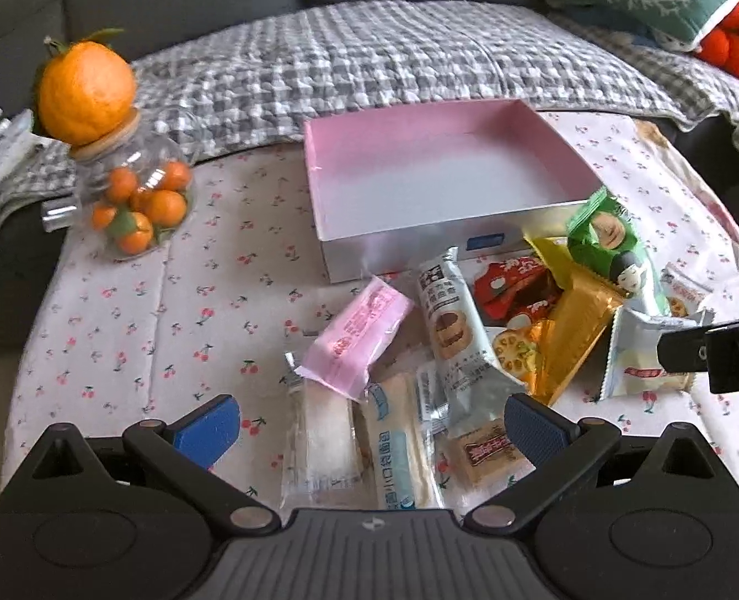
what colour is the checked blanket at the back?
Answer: the checked blanket is grey and white.
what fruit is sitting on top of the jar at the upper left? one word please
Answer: orange
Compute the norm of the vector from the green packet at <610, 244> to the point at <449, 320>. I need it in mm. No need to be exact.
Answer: 121
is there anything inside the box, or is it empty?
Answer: it's empty
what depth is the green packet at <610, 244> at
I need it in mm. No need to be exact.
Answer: 235
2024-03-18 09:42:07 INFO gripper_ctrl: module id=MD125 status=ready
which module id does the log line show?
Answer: MD125
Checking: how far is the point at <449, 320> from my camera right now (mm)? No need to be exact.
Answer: 238
